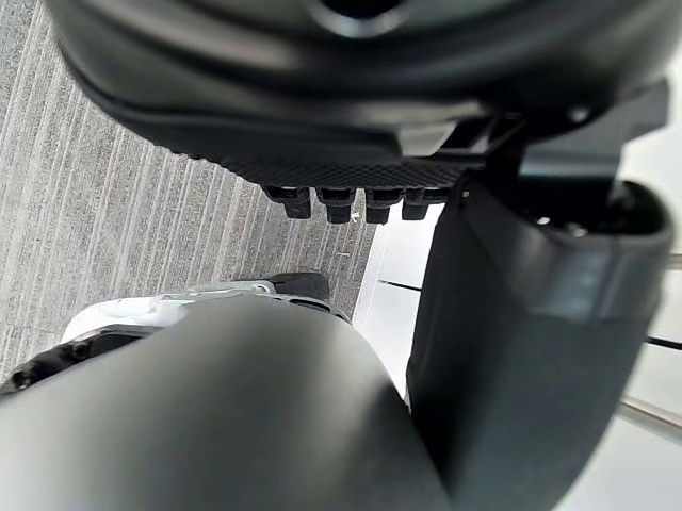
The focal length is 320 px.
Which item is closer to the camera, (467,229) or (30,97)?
(467,229)

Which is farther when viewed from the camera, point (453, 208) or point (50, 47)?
point (50, 47)

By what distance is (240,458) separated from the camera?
6.2cm

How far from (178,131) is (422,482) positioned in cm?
8.3

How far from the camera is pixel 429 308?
0.068m

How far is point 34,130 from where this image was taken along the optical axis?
19.62 inches

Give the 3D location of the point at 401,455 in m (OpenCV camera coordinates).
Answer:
(0.010, 0.040, 0.070)

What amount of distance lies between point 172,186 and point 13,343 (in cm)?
37.6

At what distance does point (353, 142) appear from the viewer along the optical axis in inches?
2.17

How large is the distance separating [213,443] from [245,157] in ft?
0.194

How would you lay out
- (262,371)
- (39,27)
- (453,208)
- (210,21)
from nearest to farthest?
(210,21), (453,208), (262,371), (39,27)

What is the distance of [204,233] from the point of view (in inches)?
22.36

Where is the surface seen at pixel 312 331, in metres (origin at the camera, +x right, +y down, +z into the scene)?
(-0.013, 0.018, 0.096)

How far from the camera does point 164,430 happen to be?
65mm

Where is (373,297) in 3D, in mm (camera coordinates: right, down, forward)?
(32, 48, 600)

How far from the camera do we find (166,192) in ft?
1.800

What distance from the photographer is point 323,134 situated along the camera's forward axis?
0.175ft

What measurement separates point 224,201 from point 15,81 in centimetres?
37.1

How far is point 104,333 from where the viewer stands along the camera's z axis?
0.113 m

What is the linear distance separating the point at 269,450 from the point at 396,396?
36 millimetres

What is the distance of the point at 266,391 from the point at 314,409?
13mm

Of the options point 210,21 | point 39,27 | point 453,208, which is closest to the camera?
point 210,21

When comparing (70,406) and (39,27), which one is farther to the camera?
(39,27)
